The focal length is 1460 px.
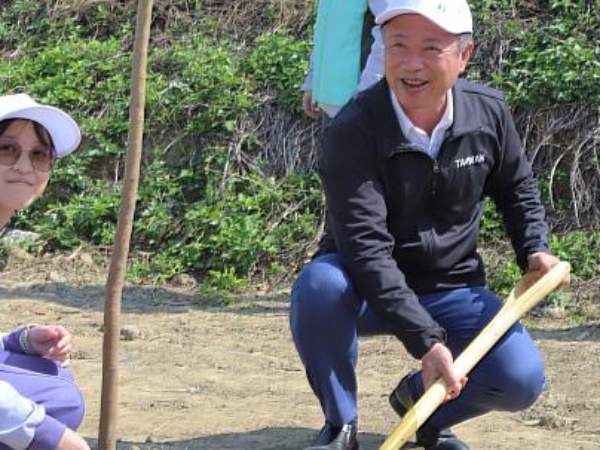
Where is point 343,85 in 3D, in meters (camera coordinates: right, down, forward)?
(0.20, -0.63, 6.61)

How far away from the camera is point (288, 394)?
19.0 feet

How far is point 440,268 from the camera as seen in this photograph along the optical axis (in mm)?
4704

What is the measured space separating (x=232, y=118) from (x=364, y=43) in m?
2.18

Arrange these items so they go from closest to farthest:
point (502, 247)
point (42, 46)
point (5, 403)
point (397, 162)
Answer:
point (5, 403) < point (397, 162) < point (502, 247) < point (42, 46)

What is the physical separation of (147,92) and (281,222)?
4.33 feet

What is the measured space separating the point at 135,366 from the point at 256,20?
3833mm

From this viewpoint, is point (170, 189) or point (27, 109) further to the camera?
point (170, 189)

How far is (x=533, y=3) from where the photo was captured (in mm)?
8789

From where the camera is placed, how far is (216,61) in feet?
29.7

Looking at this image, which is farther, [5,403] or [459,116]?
[459,116]

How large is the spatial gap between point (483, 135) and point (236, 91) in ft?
14.2

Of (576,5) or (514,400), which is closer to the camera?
(514,400)

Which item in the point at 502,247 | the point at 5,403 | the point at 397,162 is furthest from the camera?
the point at 502,247

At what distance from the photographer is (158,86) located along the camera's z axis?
8.89m

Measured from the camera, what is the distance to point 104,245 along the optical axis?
26.8 feet

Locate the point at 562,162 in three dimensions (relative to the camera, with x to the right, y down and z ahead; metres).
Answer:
(1.45, -0.35, 8.14)

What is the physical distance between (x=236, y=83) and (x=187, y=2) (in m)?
1.23

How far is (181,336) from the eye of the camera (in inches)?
267

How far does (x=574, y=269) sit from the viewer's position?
7.62 meters

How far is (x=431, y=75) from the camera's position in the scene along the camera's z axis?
436cm

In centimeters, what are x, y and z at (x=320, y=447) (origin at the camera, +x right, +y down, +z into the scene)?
(6, 71, 469)

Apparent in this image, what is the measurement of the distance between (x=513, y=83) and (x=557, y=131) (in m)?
0.40
